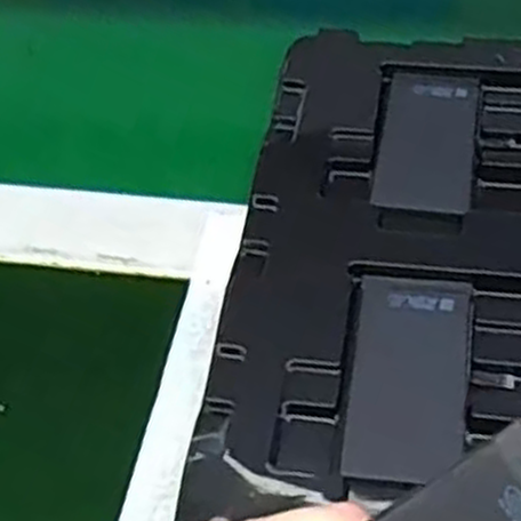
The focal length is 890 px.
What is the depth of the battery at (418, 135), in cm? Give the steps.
Endpoints: (431, 76), (418, 211)
Physical size: about 6.3 cm
Size in the image = sqrt((431 - 418)^2 + (211 - 76)^2) = 136 px
Distance from the camera = focal length * physical size / size in the image = 890 * 6.3 / 136 = 41.2 cm
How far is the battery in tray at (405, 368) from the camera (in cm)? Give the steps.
Endpoints: (416, 279), (399, 483)
Physical size: about 7.8 cm
Size in the image = sqrt((416 - 399)^2 + (483 - 279)^2) = 205 px
Distance from the camera = focal length * physical size / size in the image = 890 * 7.8 / 205 = 33.9 cm
